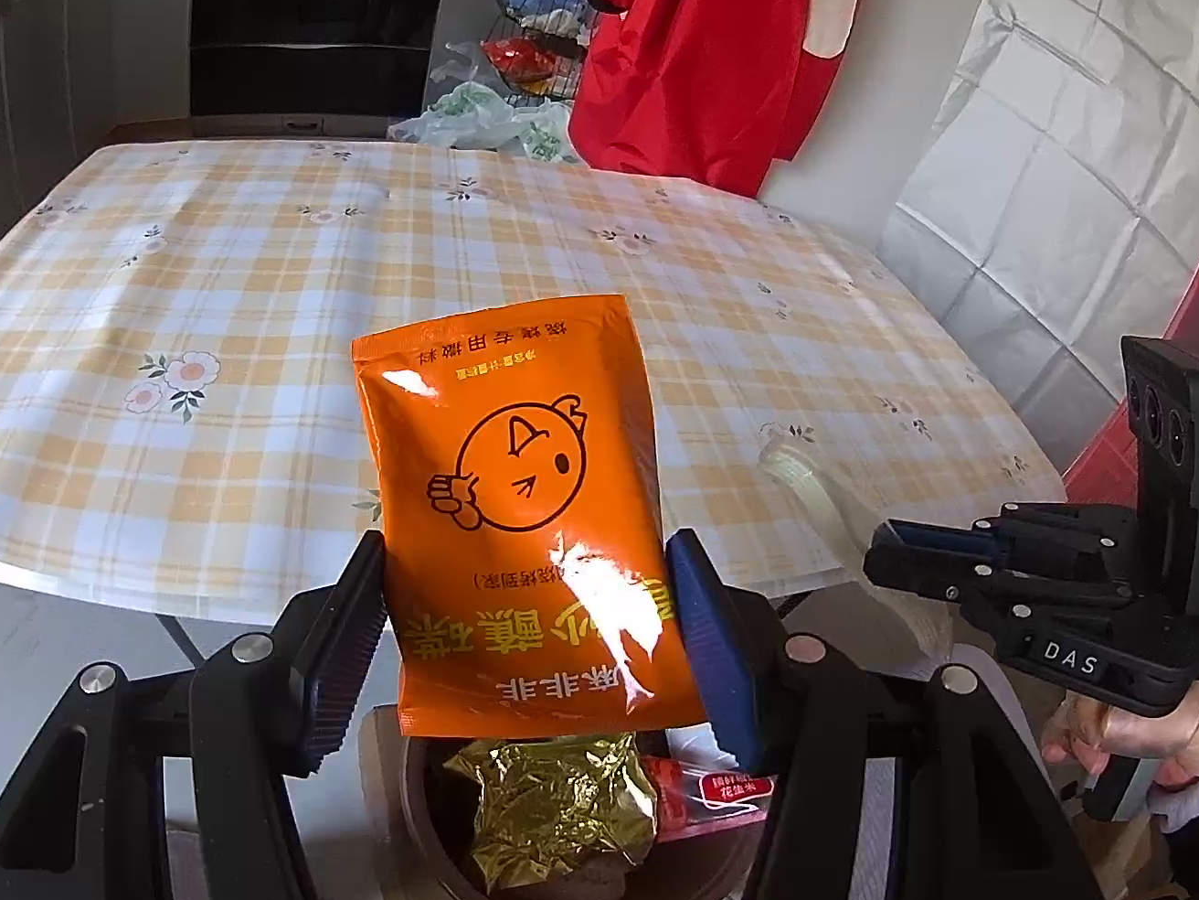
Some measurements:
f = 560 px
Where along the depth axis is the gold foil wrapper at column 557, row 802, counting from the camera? Approx. 30.3 centimetres.
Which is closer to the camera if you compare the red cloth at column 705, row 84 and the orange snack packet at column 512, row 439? The orange snack packet.
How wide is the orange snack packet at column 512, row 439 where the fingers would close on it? Approx. 5.8 centimetres.
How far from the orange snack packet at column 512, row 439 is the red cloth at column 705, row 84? Approx. 69.5 centimetres.
